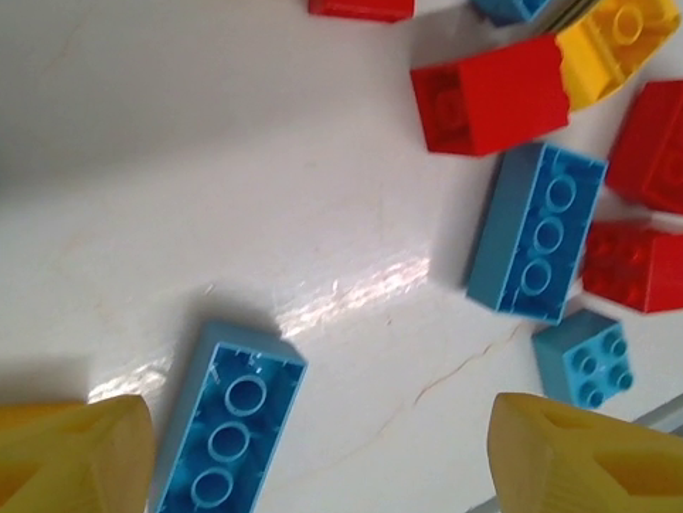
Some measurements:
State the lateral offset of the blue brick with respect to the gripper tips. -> Approximately 29 millimeters to the left.
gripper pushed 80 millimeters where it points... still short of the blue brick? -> no
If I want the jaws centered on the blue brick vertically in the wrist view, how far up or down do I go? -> 68 millimeters down in the tool frame.
